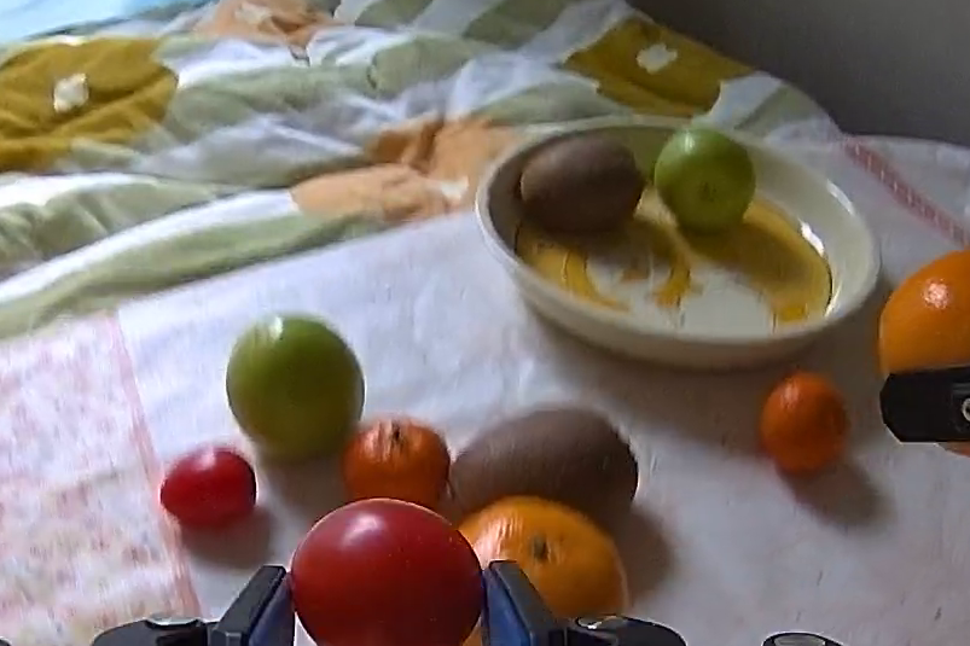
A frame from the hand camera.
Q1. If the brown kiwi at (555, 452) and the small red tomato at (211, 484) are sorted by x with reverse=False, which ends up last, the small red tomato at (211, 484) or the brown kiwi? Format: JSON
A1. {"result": "the brown kiwi"}

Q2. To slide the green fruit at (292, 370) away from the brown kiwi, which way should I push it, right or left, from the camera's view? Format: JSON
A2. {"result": "left"}

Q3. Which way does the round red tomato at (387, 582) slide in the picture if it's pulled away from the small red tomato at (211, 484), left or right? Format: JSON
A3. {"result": "right"}

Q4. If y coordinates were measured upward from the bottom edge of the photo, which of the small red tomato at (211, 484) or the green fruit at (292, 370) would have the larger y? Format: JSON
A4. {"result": "the green fruit"}

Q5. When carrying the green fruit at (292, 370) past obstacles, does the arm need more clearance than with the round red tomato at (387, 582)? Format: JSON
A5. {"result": "yes"}

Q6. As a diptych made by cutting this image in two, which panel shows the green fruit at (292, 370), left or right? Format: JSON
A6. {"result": "left"}

